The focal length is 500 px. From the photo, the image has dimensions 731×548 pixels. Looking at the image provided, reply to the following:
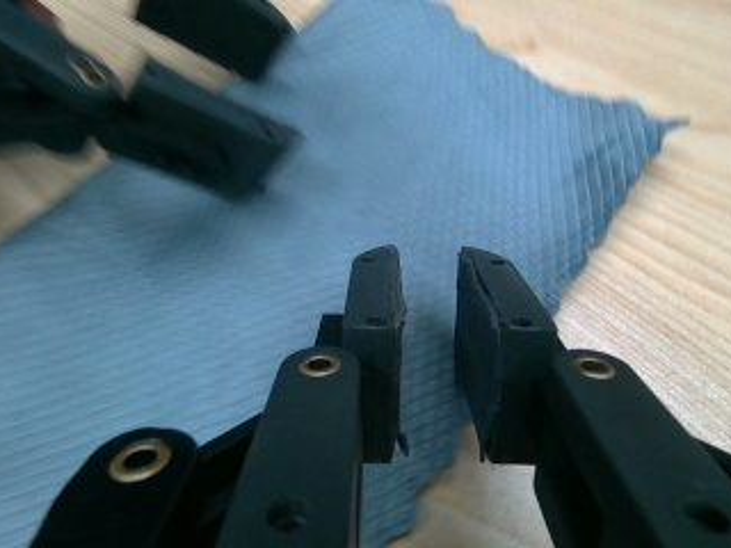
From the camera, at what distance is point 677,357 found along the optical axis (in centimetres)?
11.0

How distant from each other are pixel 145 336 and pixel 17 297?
0.118 ft

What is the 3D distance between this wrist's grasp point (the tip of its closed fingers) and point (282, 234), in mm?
45

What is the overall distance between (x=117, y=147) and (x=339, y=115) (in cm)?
6.8

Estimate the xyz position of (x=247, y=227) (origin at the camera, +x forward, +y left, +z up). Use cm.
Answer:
(13.4, 3.1, 1.3)

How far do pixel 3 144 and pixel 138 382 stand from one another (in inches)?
2.11

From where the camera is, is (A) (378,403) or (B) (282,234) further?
(B) (282,234)

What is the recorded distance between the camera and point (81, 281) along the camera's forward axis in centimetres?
12.6

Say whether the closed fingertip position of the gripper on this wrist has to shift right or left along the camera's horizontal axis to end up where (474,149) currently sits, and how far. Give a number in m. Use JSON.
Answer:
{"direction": "right", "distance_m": 0.018}

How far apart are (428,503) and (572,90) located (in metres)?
0.131

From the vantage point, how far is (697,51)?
16.2 centimetres

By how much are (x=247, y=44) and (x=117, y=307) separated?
0.279ft

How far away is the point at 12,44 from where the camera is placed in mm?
87

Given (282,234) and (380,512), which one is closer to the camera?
(380,512)

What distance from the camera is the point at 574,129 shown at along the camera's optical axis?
0.480 feet

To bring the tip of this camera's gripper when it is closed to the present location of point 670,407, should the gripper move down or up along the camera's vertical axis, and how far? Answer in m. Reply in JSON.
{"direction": "down", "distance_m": 0.023}

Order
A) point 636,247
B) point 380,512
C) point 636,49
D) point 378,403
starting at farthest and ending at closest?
point 636,49
point 636,247
point 380,512
point 378,403

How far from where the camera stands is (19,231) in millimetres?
136

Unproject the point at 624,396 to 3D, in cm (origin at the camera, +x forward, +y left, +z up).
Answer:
(5.9, -3.1, -1.5)

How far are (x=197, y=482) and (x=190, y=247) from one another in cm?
8.3

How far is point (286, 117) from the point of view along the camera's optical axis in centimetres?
15.4

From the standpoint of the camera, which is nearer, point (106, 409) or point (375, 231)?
point (106, 409)

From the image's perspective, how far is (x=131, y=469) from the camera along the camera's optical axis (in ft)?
0.187

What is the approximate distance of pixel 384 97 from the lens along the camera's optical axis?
15.7 cm

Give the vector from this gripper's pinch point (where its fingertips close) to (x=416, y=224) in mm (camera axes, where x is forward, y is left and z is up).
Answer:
(20, 0, 20)

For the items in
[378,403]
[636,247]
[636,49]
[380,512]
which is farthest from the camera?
[636,49]

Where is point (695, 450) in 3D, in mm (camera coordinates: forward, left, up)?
(50, -34, -18)
